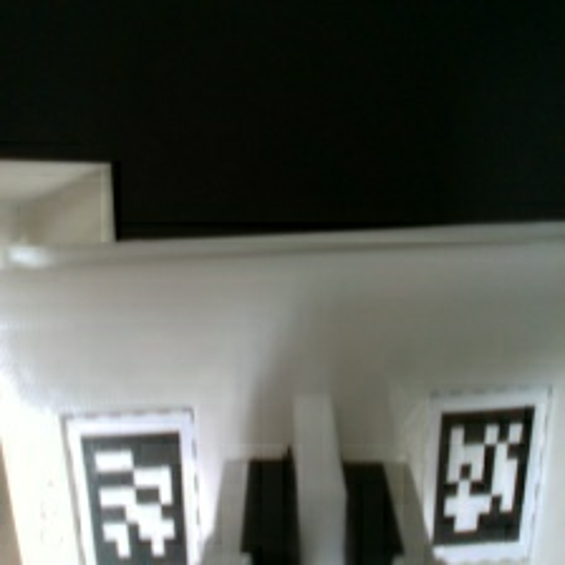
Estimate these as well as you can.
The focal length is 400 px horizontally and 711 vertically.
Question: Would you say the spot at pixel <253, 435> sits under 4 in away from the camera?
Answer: yep

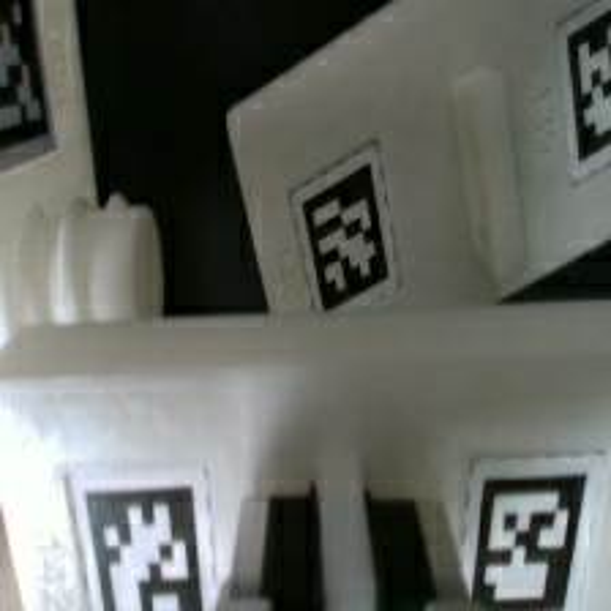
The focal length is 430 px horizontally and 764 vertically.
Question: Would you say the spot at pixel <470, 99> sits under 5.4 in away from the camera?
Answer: yep

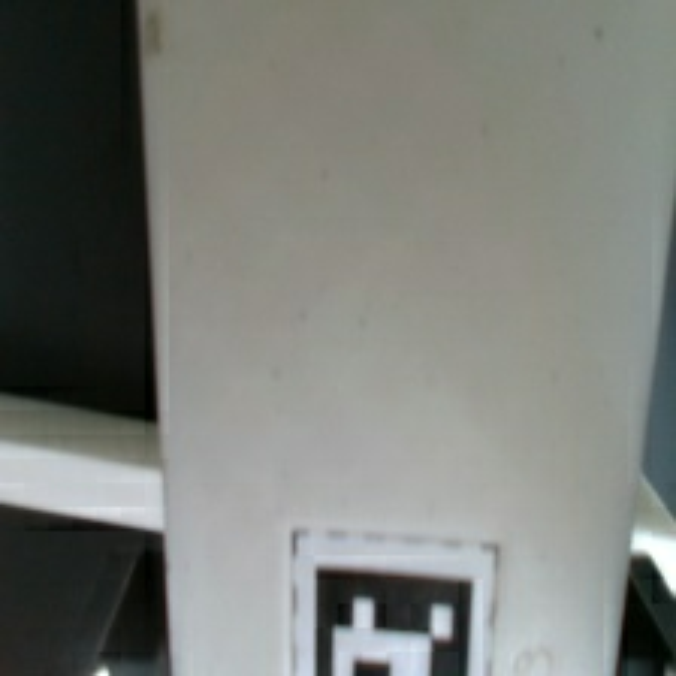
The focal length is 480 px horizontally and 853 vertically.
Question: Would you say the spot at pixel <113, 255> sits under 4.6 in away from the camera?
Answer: nope

